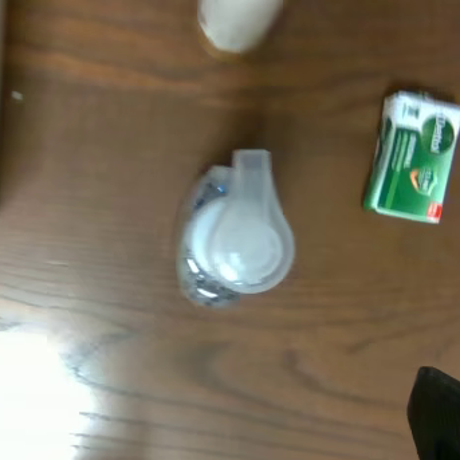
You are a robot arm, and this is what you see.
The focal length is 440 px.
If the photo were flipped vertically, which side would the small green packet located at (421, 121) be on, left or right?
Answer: right
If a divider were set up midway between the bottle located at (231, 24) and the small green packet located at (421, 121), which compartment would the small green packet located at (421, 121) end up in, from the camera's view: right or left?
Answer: right
